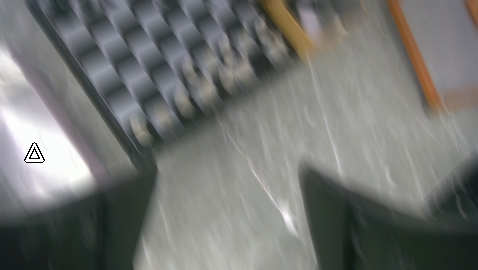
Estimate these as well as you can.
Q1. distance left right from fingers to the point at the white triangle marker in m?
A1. Left by 0.246 metres.

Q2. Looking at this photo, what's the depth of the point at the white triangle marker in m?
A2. Roughly 0.295 metres.

